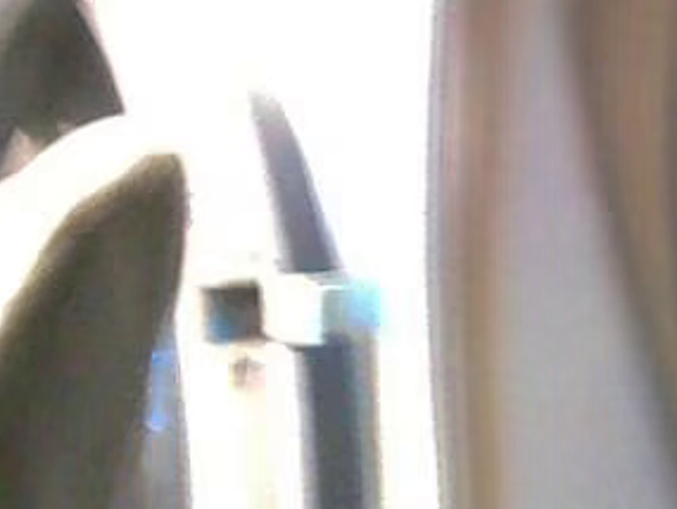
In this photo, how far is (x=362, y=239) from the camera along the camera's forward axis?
0.26m

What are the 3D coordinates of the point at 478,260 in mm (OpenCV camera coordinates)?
(37, 1, 248)

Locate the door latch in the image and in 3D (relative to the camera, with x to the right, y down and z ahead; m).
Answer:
(279, 462), at (-0.015, 0.056, 0.270)

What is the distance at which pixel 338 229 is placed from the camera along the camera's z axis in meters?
0.27

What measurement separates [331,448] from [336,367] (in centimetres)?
2.1

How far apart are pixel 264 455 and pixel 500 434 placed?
6.6 cm

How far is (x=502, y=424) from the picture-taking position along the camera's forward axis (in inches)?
9.74

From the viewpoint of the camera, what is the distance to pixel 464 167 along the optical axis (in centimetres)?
24.5

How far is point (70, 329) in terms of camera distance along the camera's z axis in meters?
0.07

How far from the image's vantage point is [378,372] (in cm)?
26.4

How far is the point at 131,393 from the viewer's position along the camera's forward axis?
0.09 metres

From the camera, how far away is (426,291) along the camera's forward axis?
0.25 metres

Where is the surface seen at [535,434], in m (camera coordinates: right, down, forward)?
(0.050, 0.045, 0.244)
